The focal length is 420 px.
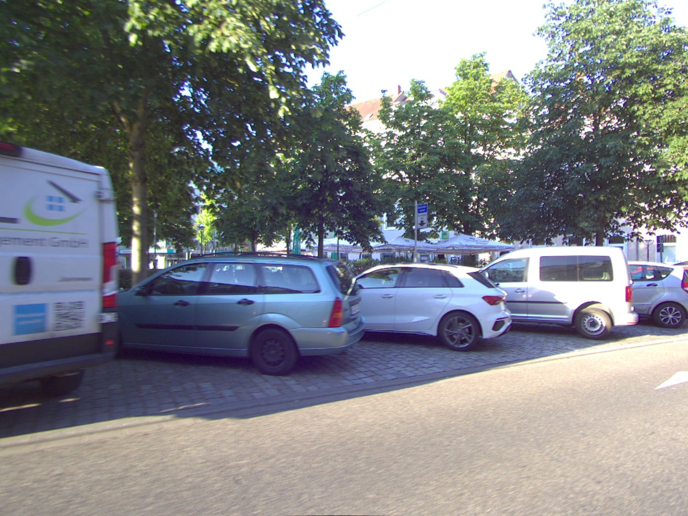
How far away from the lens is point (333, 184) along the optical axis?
1587 cm

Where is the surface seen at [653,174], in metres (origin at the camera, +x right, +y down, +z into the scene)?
(9.25, -2.40, 12.74)

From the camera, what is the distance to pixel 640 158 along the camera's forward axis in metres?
15.1

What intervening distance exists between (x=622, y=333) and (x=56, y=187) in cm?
995

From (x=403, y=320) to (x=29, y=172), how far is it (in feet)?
18.2

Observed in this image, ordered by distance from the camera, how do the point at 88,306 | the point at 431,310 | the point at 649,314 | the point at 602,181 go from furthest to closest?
the point at 602,181 > the point at 649,314 > the point at 431,310 > the point at 88,306

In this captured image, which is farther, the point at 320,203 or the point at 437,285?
the point at 320,203

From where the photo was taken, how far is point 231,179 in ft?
29.8

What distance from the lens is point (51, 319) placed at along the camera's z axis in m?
3.58

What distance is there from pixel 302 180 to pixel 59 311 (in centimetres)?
1622

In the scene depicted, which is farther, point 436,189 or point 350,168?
point 436,189

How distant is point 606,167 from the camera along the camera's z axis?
14141 millimetres

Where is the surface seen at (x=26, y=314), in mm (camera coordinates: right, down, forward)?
(-2597, 447, 3436)

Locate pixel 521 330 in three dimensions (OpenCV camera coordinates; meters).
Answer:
(3.72, 1.46, 8.90)

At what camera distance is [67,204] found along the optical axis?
3751 mm

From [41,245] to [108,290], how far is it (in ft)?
2.29

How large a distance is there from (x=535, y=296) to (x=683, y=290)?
14.8 feet

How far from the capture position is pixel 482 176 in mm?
17232

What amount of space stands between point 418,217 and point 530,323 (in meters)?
4.58

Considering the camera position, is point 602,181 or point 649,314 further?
point 602,181

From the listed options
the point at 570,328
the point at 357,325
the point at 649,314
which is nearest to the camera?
the point at 357,325

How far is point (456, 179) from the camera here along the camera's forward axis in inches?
944

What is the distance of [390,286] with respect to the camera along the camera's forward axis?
296 inches
